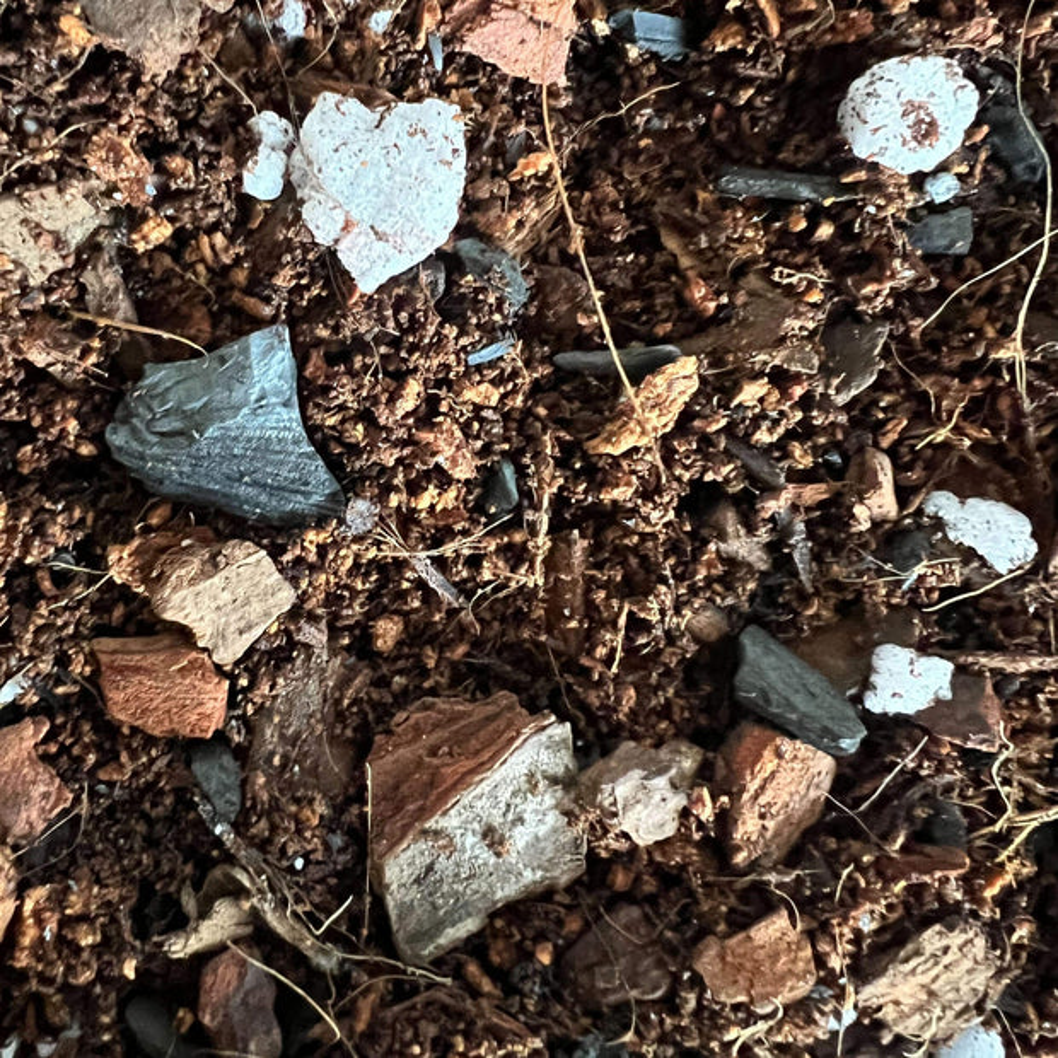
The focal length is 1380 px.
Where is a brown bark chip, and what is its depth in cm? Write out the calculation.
Position in the image: (220, 594)
Endpoints: (152, 579), (287, 610)
Span in pixels = √((287 - 152)² + (610 - 579)²) = 139 px
Real span ≈ 1.0 cm
Depth = focal length · real span / span in pixels = 1380 · 1.0 / 139 = 9.9 cm
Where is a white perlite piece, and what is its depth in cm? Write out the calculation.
Position in the image: (379, 181)
Endpoints: (372, 290), (384, 110)
Span in pixels = √((384 - 372)² + (290 - 110)²) = 180 px
Real span ≈ 1.4 cm
Depth = focal length · real span / span in pixels = 1380 · 1.4 / 180 = 10.7 cm
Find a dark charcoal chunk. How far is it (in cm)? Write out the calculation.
Position in the image: (227, 434)
Endpoints: (130, 391), (340, 487)
Span in pixels = √((340 - 130)² + (487 - 391)²) = 231 px
Real span ≈ 1.7 cm
Depth = focal length · real span / span in pixels = 1380 · 1.7 / 231 = 10.2 cm
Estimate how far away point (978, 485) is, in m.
0.111
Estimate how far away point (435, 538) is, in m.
0.109
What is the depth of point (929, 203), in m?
0.109
